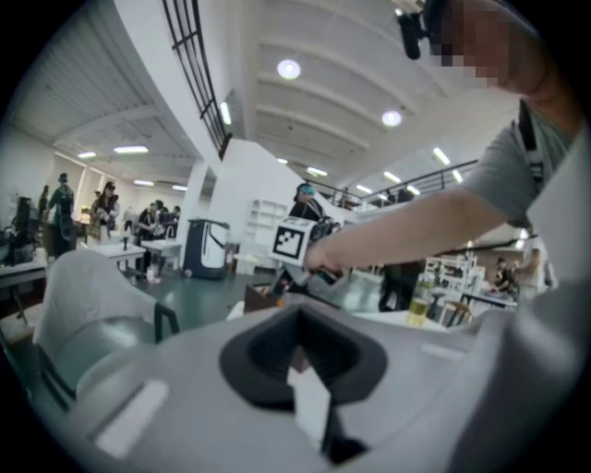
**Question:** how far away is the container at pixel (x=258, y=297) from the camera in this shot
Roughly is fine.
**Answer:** About 30 cm.

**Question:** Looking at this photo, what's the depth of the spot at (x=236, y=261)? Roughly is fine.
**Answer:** About 312 cm.

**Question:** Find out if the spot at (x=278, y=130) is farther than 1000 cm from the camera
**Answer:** Nope.

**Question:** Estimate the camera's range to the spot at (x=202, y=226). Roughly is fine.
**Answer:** About 213 cm.

